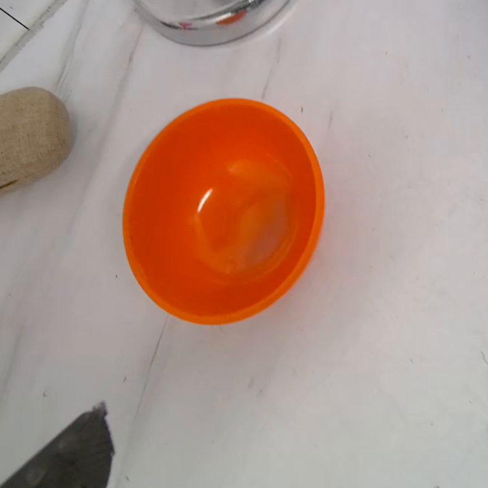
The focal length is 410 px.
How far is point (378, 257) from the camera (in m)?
0.241
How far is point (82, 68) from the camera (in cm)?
32.2
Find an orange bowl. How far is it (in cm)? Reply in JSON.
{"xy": [223, 208], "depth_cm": 25.5}
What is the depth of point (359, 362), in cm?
23.0
